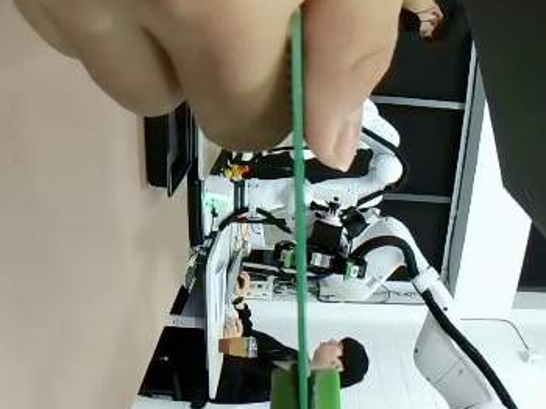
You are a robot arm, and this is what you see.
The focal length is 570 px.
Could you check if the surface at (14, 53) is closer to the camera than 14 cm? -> nope
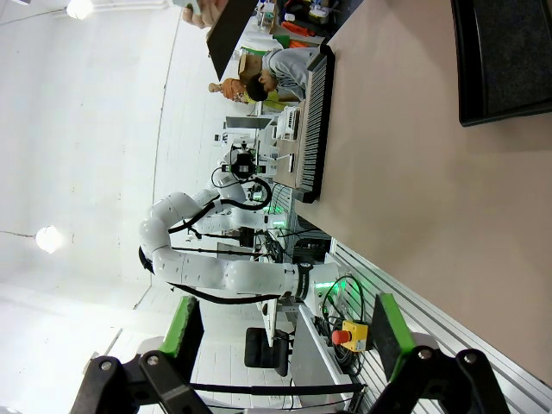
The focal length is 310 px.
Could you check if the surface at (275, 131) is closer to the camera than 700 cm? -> yep
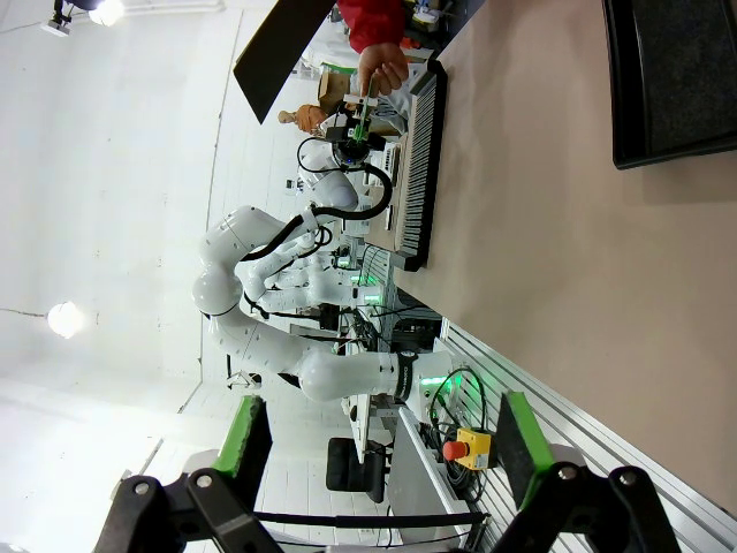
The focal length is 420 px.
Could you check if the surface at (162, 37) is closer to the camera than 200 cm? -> nope
